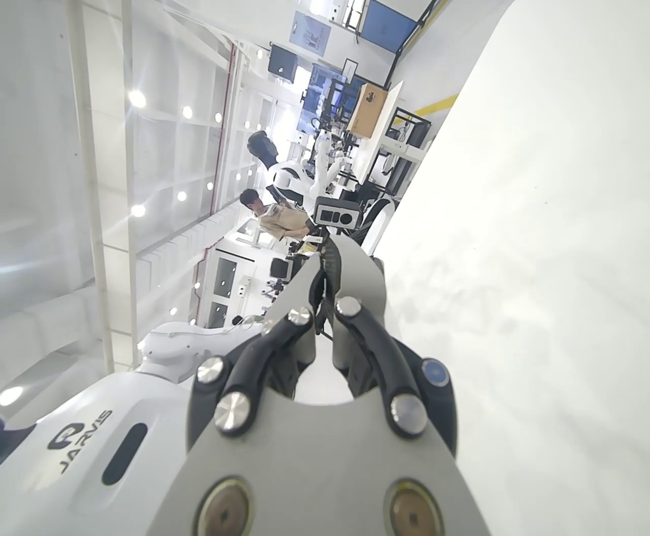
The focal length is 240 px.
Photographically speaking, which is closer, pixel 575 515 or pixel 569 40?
pixel 575 515

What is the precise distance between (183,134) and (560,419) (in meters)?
5.650

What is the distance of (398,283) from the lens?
49.4 centimetres

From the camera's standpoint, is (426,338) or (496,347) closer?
(496,347)

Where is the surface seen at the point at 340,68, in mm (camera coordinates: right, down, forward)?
(200, -3556, 4331)

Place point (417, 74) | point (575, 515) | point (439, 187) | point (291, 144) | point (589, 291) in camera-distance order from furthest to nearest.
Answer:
point (291, 144), point (417, 74), point (439, 187), point (589, 291), point (575, 515)

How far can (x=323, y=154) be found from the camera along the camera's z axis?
4.644 feet

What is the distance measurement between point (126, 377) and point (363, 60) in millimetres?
5530

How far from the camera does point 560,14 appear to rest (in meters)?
0.299

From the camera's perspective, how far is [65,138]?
2792 millimetres

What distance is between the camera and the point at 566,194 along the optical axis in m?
0.226

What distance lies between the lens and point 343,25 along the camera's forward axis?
410.2 cm

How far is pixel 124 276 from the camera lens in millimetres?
3752

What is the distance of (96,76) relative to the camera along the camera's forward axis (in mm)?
2600

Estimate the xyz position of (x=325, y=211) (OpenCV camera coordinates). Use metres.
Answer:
(-0.005, -0.064, 0.329)

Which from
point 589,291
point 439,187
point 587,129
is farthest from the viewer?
point 439,187

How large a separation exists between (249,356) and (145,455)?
16.43 inches

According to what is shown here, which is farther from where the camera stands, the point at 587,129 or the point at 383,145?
the point at 383,145

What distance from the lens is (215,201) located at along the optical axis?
5654mm

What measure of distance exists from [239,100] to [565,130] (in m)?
6.554

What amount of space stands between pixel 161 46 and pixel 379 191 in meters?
4.019

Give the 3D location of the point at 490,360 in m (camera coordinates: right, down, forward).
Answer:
(0.171, 0.112, 0.244)

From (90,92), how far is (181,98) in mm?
1595
